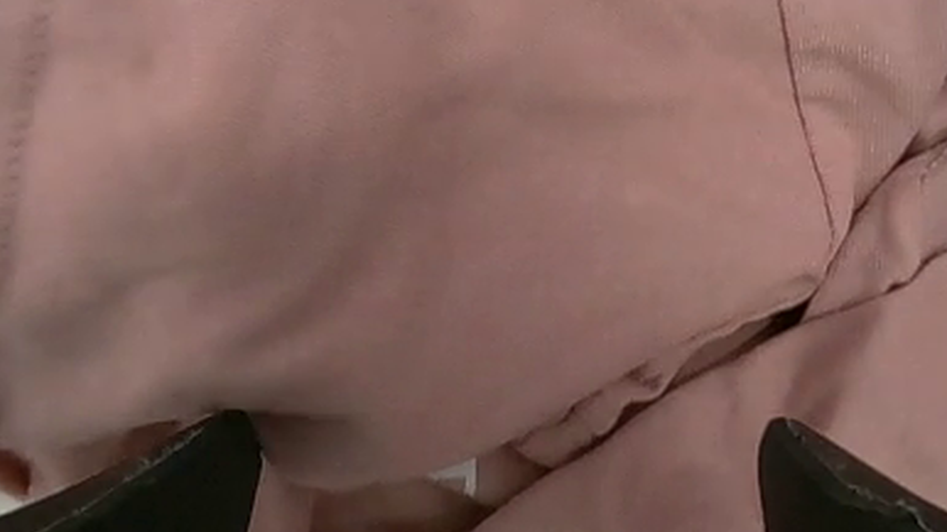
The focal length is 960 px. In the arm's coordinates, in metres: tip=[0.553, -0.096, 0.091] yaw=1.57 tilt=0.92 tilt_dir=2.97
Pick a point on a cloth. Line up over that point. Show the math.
Cloth: at (553, 111)
Going straight down, the gripper lands at: (492, 433)
Error right in the image ≈ 0.009 m
Error up in the image ≈ 0.053 m
Image right, in the arm's axes = (cos(yaw), sin(yaw)) = (cos(1.57), sin(1.57)) = (0.001, 1.000)
Image up, in the arm's axes = (-sin(yaw), cos(yaw)) = (-1.000, 0.001)
Move = error right * image right + error up * image up = 0.009 * (0.001, 1.000) + 0.053 * (-1.000, 0.001) = (-0.053, 0.009) m
Target = tip + move = (0.553, -0.096) + (-0.053, 0.009) = (0.500, -0.087) m
Distance to move = sqrt((-0.053)^2 + 0.009^2) = 0.054 m
Already lined up (within 0.02 m)? 0.054 >= 0.02, so no
